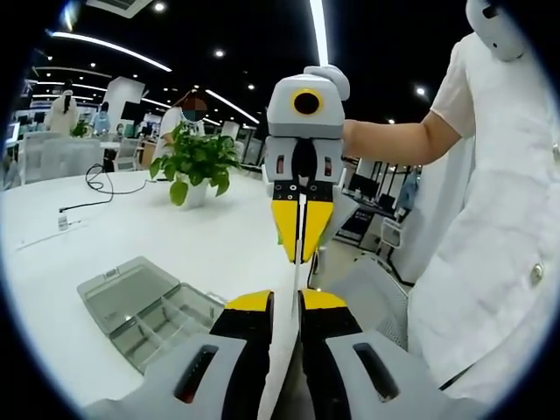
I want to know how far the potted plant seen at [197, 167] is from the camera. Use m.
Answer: It's 0.595 metres away.
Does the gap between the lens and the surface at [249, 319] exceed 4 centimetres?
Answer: yes
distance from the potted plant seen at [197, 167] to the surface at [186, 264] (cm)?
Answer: Approximately 37.6 centimetres.
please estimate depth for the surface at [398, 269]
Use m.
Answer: Depth: 2.180 metres.
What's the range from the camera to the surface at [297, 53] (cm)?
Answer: Its depth is about 250.9 centimetres.
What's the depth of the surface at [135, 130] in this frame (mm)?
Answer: The depth is 2521 millimetres.
